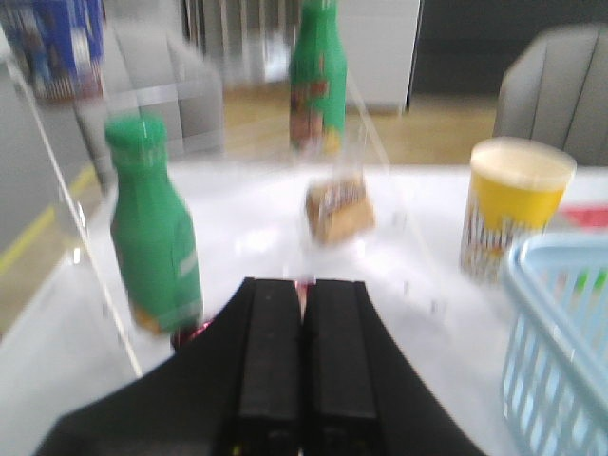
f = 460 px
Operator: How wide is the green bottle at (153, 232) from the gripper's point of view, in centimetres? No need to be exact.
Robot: approx. 6 cm
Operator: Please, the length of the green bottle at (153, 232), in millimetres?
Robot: approx. 188 mm
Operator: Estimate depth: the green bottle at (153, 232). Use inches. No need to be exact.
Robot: approx. 14 in
